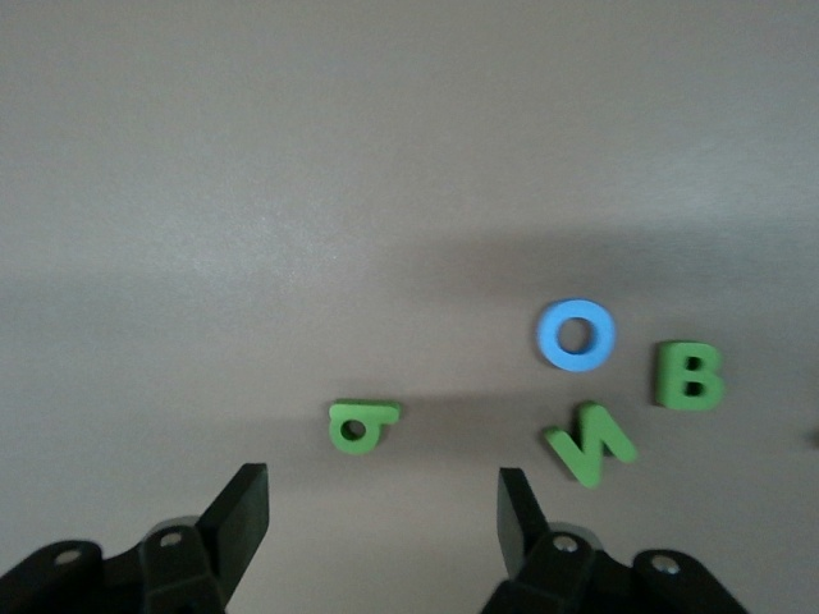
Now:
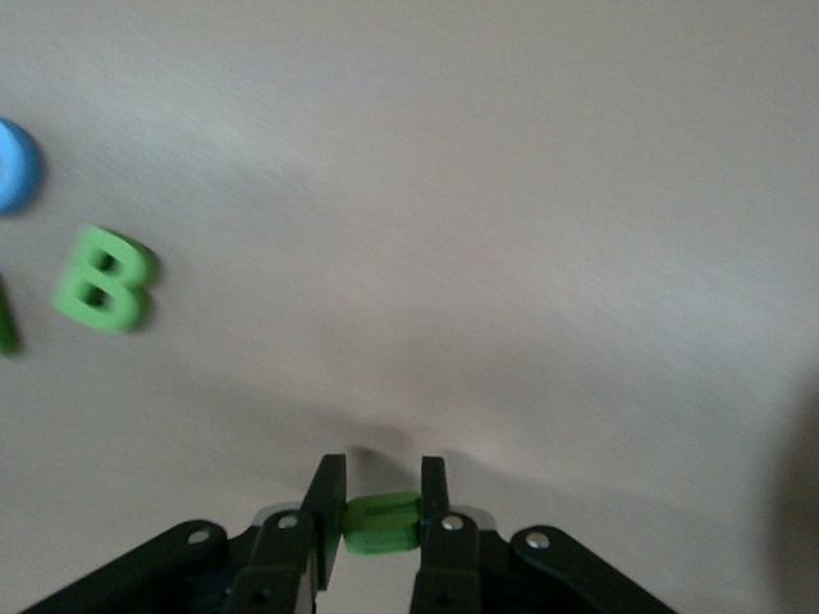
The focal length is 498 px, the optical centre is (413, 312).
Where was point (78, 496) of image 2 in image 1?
[708, 530]
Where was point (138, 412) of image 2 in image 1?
[731, 455]
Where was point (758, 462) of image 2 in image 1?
out of view
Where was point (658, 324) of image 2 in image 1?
out of view
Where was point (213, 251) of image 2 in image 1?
[747, 323]
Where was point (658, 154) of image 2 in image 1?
out of view
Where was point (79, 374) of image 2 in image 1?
[680, 446]
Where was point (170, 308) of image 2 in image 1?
[730, 375]
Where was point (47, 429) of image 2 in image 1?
[670, 493]
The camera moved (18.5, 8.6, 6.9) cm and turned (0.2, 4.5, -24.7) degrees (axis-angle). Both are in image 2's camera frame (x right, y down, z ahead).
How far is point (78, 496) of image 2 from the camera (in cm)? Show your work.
Same point in image 1: (708, 530)
Lens distortion: small
Corrected for the turn = (708, 530) rotated by (-0.2, -4.5, 24.7) degrees = (547, 617)
Disparity in x = 547 - 78 = 469 px
Pixels from centre = 547 - 413 = 134 px
Depth = (focal length × move right - pixels from centre × move ahead) / disparity = (498 × 18.5 - 134 × 6.9) / 469 = (9213 - 924.6) / 469 = 8288.4 / 469 = 17.7 cm
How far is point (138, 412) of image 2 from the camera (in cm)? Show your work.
Same point in image 1: (731, 455)
Lens distortion: small
Corrected for the turn = (731, 455) rotated by (-0.2, -4.5, 24.7) degrees = (596, 558)
Disparity in x = 596 - 138 = 458 px
Pixels from centre = 596 - 413 = 183 px
Depth = (focal length × move right - pixels from centre × move ahead) / disparity = (498 × 18.5 - 183 × 6.9) / 458 = (9213 - 1262.7) / 458 = 7950.3 / 458 = 17.4 cm
